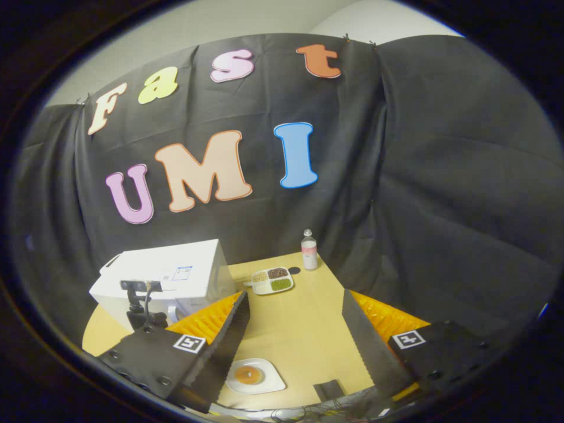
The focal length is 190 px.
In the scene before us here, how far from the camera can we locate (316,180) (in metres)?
0.777

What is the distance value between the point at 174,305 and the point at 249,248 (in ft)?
1.741

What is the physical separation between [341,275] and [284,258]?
389mm

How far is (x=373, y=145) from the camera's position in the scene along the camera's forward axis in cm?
71.8

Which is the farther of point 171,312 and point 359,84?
point 359,84

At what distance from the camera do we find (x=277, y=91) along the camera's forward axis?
62.0 cm

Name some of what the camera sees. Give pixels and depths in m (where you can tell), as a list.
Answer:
- white plate [256, 376]
- small bottle [309, 249]: 0.694 m

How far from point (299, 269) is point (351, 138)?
2.177 feet

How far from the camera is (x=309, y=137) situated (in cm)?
70.2

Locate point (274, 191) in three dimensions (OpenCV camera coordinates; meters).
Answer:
(-0.030, -0.091, 0.766)

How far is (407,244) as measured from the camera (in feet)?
2.210

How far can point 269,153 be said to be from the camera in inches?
27.69

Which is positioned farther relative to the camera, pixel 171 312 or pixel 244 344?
pixel 244 344

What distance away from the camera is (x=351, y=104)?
0.658 meters

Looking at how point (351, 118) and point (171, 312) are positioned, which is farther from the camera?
point (351, 118)

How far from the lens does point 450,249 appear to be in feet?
1.464

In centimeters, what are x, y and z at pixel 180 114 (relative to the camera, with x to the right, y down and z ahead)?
(-42.8, -45.3, 59.5)

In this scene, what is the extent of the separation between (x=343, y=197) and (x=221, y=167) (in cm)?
54.3
